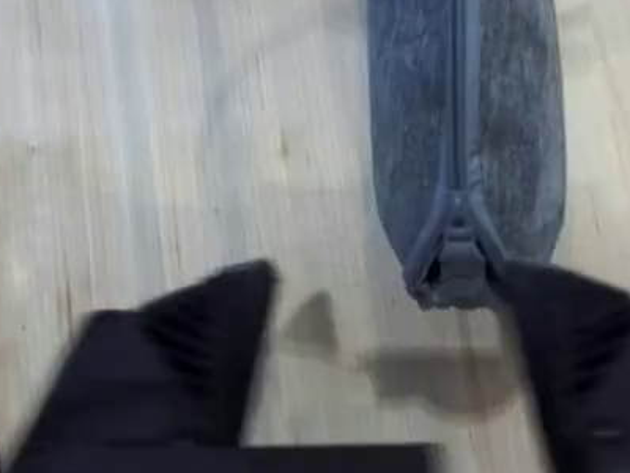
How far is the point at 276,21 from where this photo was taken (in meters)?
0.311

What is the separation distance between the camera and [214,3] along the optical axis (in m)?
0.319

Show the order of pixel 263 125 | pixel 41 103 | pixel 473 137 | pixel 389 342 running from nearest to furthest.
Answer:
pixel 473 137 → pixel 389 342 → pixel 263 125 → pixel 41 103

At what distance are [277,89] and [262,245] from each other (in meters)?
0.083

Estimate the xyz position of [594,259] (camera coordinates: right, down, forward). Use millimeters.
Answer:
(136, 11, 266)

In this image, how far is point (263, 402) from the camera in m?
0.294

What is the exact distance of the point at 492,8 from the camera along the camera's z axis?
20.3cm

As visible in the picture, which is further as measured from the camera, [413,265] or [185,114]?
[185,114]

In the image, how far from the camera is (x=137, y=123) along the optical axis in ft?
1.054

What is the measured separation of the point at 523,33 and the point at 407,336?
0.149 metres

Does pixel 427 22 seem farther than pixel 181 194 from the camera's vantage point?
No

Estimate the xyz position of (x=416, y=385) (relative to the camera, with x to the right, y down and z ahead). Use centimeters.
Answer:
(5.0, 7.3, 27.9)

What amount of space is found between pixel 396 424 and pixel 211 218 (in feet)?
0.460

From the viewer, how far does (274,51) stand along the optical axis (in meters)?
0.310

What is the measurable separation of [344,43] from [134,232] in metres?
0.148

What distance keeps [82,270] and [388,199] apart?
0.568ft

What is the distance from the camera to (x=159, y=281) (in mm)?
310

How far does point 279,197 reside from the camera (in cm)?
30.2

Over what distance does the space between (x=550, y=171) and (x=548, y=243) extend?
0.031 metres

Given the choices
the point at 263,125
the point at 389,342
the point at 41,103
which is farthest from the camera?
the point at 41,103

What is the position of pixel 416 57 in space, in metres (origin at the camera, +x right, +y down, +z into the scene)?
(0.040, -0.071, 0.226)

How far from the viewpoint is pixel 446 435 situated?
27.3 cm
